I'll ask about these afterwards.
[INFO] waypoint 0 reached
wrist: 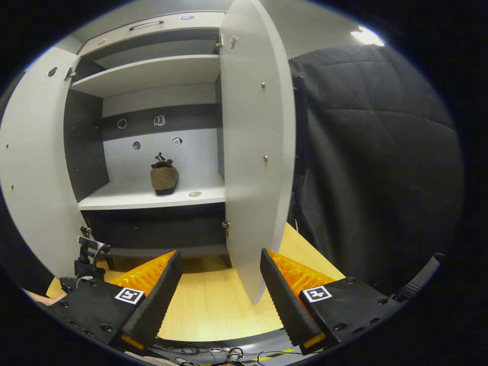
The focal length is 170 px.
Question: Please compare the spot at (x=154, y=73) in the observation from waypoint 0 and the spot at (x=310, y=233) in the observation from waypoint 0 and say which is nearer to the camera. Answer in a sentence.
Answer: The spot at (x=154, y=73) in the observation from waypoint 0 sits closer.

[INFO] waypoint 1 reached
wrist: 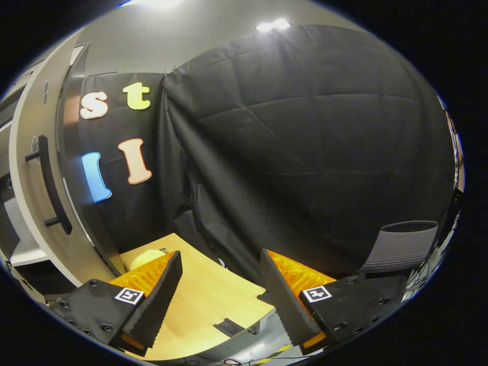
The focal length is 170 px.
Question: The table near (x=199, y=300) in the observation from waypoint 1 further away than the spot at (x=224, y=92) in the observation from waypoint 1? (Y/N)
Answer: N

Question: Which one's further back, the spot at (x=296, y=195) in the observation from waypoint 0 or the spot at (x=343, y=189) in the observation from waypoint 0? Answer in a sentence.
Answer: I'd go with the spot at (x=296, y=195) in the observation from waypoint 0.

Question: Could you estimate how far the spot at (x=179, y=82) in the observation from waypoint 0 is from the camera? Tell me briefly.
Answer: About 48.2 centimeters from the camera.

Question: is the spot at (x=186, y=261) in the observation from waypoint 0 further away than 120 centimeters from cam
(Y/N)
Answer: N

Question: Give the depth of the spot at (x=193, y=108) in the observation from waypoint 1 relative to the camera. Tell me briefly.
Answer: About 76.6 centimeters.

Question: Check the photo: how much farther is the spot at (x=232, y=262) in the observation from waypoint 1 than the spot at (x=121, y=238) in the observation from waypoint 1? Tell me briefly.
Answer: 22.4 centimeters more distance.

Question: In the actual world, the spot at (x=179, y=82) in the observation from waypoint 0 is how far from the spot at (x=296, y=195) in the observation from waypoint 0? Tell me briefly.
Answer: ~94.8 centimeters

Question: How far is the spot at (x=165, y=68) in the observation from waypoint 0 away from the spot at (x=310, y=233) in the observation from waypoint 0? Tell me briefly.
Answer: Around 111.3 centimeters.

